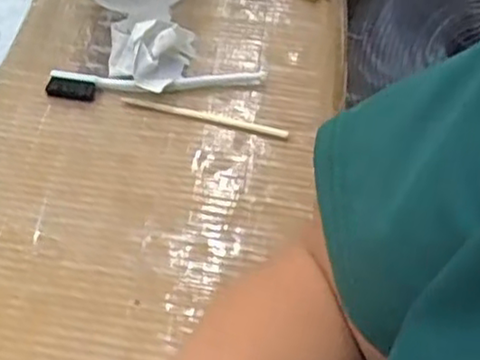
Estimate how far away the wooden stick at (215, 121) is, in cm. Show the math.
Opposite edges: (121, 97), (289, 136)
Actual size across the line of sight ≈ 13.0 cm
Apparent size = √((289 - 121)² + (136 - 97)²) = 172 px
Focal length ≈ 690 px
Distance from the camera = focal length · actual size / apparent size = 690 · 13.0 / 172 = 52.2 cm
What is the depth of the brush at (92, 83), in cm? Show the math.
Opposite edges: (46, 85), (258, 85)
Actual size across the line of sight ≈ 16.6 cm
Apparent size = 258 - 46 = 212 px
Distance from the camera = focal length · actual size / apparent size = 690 · 16.6 / 212 = 54.0 cm
